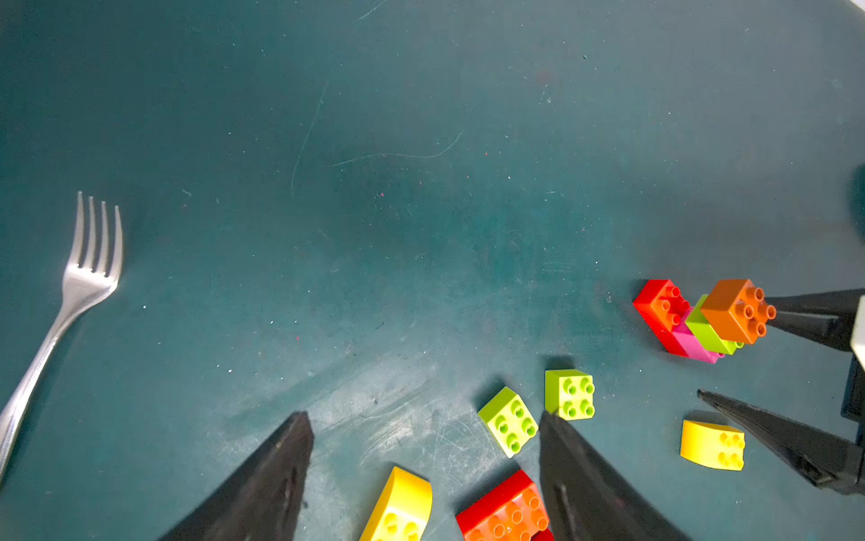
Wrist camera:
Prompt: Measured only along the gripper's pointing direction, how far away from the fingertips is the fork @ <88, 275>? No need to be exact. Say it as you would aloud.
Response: Ninety-five millimetres

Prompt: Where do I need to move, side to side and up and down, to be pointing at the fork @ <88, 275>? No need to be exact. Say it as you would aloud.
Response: Two hundred two millimetres to the left / one millimetre up

